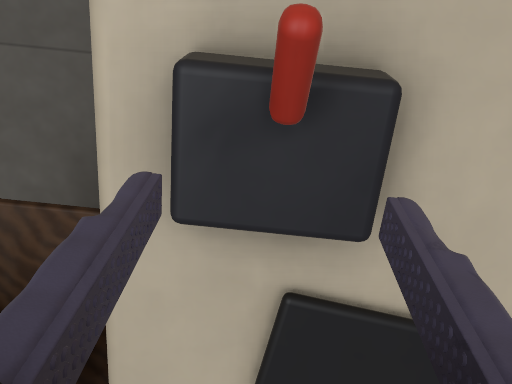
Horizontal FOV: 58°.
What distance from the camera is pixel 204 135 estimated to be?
20.4 centimetres

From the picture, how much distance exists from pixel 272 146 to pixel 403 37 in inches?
3.25

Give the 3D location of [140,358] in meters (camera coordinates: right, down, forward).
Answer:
(-0.077, 0.111, 0.305)

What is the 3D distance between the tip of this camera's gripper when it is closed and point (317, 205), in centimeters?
5.3

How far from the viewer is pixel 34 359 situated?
8.1 centimetres

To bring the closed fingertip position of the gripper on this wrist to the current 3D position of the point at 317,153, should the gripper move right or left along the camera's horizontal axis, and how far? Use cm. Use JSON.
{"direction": "right", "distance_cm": 2.2}

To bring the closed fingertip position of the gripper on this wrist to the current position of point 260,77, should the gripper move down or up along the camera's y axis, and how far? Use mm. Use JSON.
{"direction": "up", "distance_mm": 53}

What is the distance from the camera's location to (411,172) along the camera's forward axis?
9.61 inches

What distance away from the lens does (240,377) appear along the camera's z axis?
1.010 ft

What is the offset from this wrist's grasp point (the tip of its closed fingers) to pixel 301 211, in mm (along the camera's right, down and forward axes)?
(16, 4, 49)

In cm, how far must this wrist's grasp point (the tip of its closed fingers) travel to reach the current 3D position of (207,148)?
5.3

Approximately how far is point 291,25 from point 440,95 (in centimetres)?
12.0

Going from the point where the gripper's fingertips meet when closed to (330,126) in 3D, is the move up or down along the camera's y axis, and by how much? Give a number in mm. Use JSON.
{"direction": "up", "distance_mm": 34}

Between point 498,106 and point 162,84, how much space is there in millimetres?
168

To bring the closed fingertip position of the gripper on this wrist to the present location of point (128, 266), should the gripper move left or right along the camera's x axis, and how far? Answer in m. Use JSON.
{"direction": "left", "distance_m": 0.042}

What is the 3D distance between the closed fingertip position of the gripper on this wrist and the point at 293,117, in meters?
0.03

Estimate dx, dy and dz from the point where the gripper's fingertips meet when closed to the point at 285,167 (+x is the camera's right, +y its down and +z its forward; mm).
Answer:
(7, -16, 40)

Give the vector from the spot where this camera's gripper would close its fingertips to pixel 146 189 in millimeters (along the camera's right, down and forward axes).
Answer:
(-42, -6, -18)

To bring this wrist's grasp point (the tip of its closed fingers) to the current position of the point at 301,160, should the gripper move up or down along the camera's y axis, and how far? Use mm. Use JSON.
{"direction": "up", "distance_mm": 19}

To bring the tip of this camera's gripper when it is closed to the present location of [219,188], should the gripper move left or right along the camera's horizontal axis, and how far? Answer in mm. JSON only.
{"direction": "left", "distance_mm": 23}
